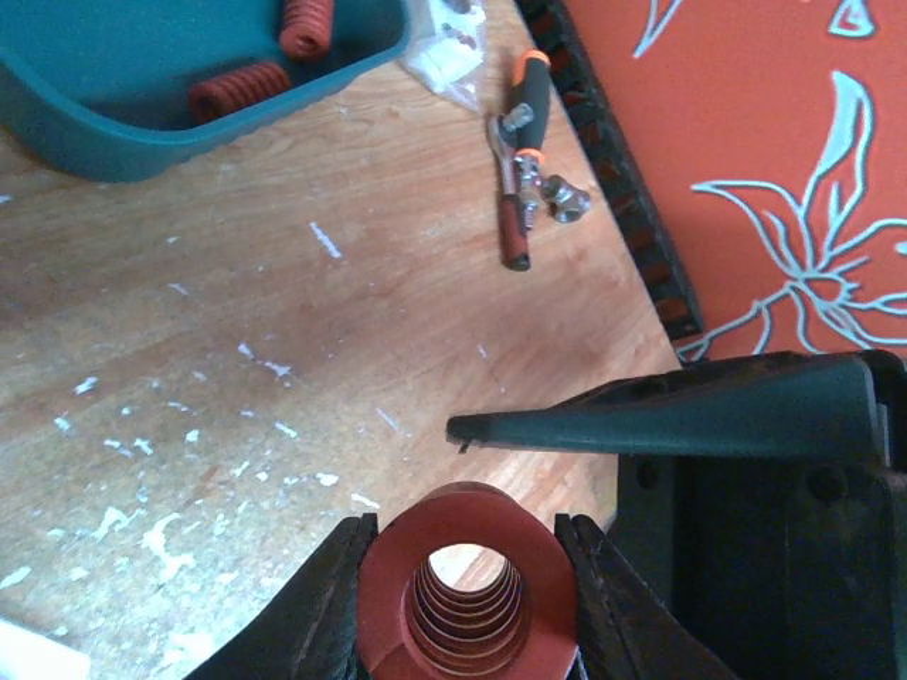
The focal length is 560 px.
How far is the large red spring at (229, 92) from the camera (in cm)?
30.7
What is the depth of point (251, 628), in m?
0.058
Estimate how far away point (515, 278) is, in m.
0.467
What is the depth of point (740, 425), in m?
0.095
